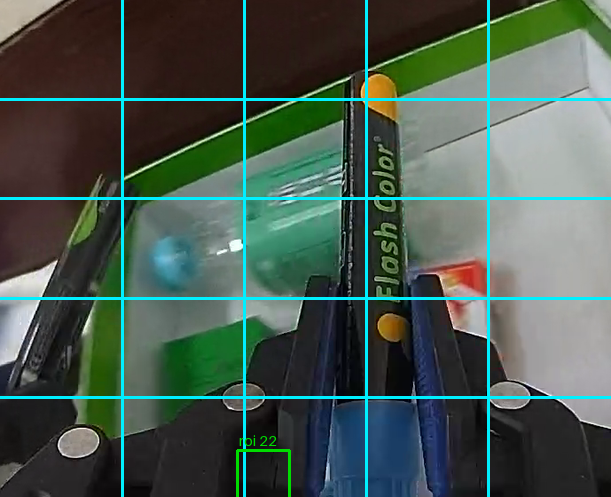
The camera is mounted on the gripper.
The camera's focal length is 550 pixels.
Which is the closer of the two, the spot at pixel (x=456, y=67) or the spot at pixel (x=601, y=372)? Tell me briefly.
the spot at pixel (x=601, y=372)
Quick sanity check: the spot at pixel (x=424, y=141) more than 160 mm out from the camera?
Yes
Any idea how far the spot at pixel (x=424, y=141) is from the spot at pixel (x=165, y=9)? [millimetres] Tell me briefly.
About 155 mm.
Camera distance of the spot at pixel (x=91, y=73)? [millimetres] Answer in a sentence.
That's 258 mm.
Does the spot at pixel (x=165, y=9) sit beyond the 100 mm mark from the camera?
Yes
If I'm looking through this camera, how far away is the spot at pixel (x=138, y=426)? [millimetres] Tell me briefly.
Maybe 244 mm.
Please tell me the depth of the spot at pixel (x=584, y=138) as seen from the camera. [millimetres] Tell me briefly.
255 mm, roughly.
